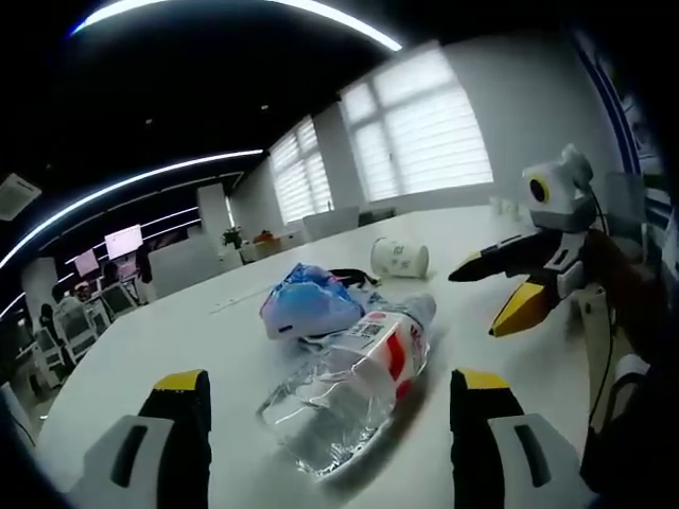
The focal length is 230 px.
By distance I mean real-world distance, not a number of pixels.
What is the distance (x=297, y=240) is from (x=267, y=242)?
51.5 cm

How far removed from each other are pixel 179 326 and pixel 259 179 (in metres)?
5.403

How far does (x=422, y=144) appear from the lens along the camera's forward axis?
206.2 cm

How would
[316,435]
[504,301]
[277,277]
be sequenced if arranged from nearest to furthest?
[316,435], [504,301], [277,277]

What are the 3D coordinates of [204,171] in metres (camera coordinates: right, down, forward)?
(-2.978, -2.248, 4.159)

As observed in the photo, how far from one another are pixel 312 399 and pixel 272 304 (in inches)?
5.41

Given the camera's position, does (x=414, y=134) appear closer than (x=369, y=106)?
Yes

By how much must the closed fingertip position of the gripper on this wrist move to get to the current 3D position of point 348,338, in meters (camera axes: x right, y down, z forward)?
(0.011, -0.006, 0.014)

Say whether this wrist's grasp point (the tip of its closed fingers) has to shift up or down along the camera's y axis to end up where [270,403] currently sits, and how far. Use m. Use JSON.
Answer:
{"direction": "down", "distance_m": 0.018}

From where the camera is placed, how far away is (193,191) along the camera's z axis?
4678 millimetres

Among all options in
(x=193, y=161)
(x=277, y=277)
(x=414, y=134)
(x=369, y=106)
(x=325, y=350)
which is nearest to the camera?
(x=325, y=350)

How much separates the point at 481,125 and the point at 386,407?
7.916 ft

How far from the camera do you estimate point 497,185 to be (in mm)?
1605

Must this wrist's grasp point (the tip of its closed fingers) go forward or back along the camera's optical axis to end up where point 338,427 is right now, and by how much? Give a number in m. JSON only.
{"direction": "back", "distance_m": 0.035}

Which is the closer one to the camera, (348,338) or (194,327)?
(348,338)

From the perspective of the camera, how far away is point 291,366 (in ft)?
0.698

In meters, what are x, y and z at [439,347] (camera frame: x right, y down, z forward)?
(0.097, 0.071, 0.182)

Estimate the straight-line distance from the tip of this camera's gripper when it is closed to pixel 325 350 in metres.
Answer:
0.012

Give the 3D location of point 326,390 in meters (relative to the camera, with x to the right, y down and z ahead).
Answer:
(-0.004, 0.059, 0.099)

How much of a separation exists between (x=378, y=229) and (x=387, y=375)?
1088mm

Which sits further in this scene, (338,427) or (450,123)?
(450,123)

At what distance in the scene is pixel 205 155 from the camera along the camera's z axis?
3310 millimetres

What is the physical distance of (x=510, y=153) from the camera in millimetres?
1358

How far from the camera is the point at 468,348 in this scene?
16.6cm

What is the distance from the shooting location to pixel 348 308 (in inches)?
8.95

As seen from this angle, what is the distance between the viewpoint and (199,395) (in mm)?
72

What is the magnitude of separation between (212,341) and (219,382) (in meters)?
0.122
